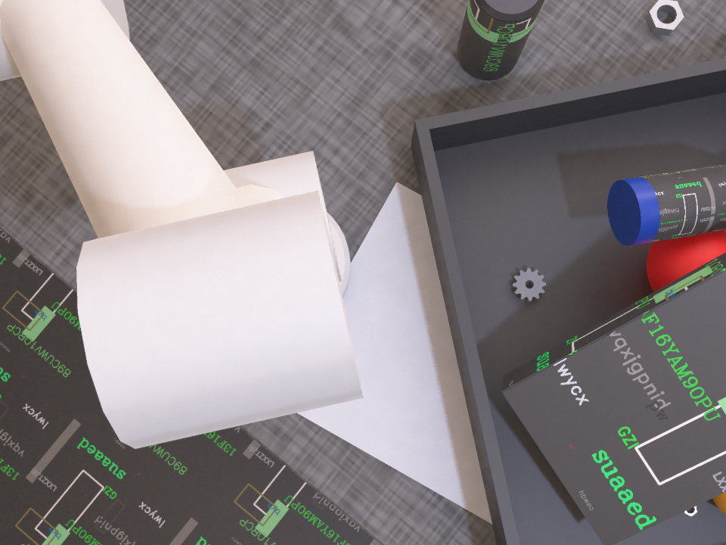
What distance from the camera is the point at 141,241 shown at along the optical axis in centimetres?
34.4

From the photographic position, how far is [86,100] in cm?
45.0

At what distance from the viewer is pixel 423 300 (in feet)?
2.484

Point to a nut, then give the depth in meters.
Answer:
(668, 8), 0.781 meters

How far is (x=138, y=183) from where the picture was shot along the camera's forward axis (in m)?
0.390

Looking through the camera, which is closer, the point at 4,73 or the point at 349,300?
the point at 4,73

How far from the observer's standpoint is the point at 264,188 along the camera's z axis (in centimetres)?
54.3

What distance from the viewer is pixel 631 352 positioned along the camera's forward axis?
645 millimetres

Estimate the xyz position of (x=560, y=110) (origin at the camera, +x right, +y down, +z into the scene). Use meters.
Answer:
(0.156, -0.128, 0.724)

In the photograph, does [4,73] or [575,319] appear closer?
[4,73]

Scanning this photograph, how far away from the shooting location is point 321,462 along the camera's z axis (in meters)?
0.743

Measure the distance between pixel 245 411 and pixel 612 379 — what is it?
38.2cm

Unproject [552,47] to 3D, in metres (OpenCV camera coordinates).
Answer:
(0.163, -0.193, 0.785)

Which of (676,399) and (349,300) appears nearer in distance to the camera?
(676,399)

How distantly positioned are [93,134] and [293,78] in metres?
0.376

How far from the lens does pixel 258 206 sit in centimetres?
35.2

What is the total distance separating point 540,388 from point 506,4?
0.276 metres

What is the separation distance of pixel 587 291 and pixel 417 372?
0.155m
